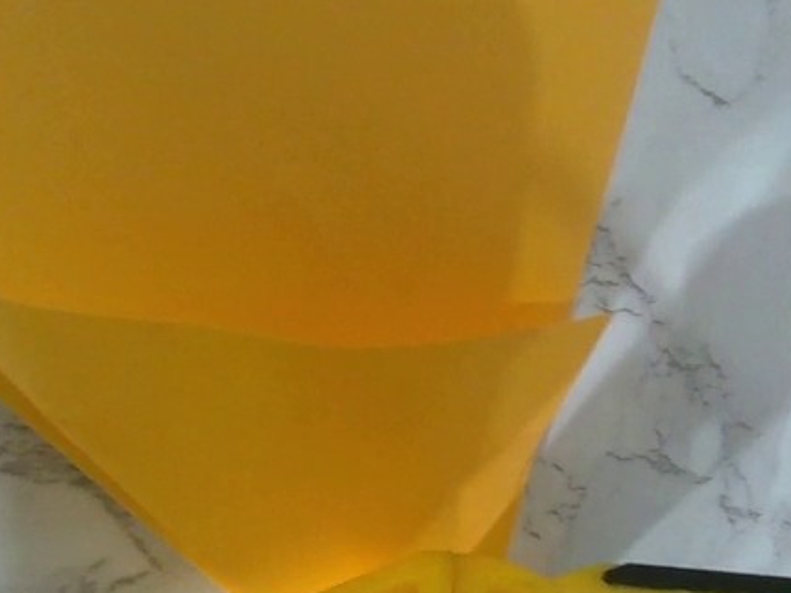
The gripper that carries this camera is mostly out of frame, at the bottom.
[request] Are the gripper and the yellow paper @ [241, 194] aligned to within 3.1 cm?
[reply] No.
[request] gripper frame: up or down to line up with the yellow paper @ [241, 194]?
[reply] Up.
